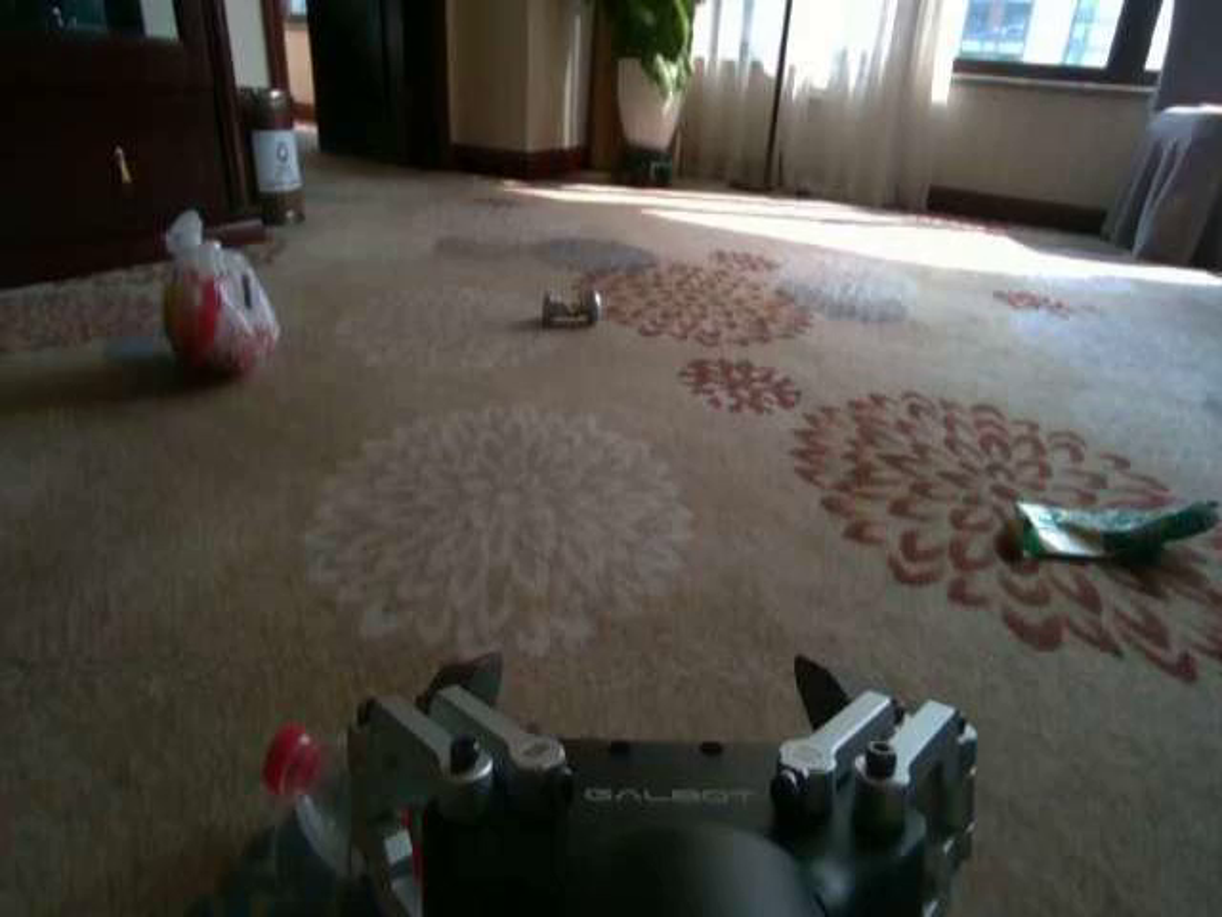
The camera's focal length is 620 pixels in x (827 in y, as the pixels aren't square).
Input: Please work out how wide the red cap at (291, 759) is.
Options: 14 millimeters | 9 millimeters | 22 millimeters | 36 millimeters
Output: 36 millimeters
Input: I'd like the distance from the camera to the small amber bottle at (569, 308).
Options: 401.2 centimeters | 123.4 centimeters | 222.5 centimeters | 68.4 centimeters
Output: 123.4 centimeters
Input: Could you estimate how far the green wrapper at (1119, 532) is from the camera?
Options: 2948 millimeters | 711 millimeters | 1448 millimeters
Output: 711 millimeters
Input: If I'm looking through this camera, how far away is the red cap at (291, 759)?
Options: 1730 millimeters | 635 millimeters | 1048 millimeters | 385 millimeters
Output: 385 millimeters
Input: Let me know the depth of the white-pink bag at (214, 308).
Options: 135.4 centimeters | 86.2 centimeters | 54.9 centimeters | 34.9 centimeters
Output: 86.2 centimeters
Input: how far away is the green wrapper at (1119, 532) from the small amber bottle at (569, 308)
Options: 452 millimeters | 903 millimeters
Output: 903 millimeters
